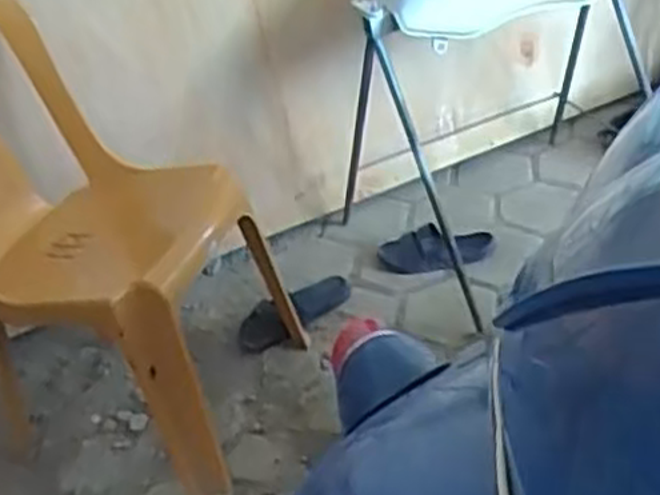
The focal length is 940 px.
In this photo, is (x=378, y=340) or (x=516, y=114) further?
(x=516, y=114)

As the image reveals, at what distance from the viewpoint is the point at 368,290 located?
6.666 feet

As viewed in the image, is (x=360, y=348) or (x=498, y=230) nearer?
(x=360, y=348)

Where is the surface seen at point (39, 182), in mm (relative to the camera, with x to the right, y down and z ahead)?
(-551, -125, 1824)

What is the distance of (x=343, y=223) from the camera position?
7.345 feet

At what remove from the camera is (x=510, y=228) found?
2.06m

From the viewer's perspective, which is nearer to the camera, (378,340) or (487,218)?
(378,340)

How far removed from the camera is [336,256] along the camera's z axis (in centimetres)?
216.5

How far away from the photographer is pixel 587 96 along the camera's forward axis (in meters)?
2.21

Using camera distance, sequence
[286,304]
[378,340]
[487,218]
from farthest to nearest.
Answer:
1. [487,218]
2. [286,304]
3. [378,340]

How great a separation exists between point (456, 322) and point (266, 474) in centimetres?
48.7

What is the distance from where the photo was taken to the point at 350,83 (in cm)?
209.5

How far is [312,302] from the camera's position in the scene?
1.99 metres

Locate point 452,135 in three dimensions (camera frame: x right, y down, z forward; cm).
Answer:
(29.4, -26.8, 223.5)

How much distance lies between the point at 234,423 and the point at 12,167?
61.8cm

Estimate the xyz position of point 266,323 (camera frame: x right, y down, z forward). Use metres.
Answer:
(-0.132, 0.157, 1.975)

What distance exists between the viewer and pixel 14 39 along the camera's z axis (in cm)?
179.2

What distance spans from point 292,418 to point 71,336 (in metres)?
0.59

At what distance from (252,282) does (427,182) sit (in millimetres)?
476

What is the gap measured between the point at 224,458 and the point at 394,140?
0.77m

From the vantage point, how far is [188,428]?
5.080 feet

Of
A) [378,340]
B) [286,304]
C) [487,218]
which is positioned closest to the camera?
[378,340]

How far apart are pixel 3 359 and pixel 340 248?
2.488 feet
